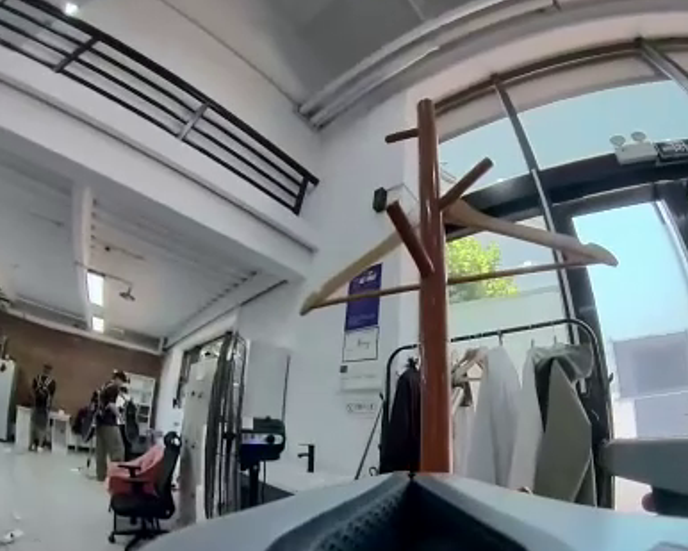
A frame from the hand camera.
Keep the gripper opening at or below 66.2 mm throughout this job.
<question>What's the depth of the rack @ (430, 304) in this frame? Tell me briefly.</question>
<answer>27.9 cm from the camera.</answer>
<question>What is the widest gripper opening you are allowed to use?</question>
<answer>66.2 mm</answer>
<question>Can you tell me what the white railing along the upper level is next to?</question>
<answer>The railing along the upper level is black, not white, and it runs along the edge of a white balcony.</answer>
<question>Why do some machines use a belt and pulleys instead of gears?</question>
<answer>Belts can carry motion between shafts that are far apart, and they run quietly while absorbing some shock.</answer>
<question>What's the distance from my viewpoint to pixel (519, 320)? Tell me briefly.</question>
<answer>Somewhere near 132.8 cm.</answer>
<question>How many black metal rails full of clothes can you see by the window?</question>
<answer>There is one black metal clothes rail by the window.</answer>
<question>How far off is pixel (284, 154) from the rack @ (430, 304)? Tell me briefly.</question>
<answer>Estimated: 313.7 cm.</answer>
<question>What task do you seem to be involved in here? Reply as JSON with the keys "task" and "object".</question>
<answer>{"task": "hanging on or taking off a coat stand", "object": "wooden clothes hanger"}</answer>
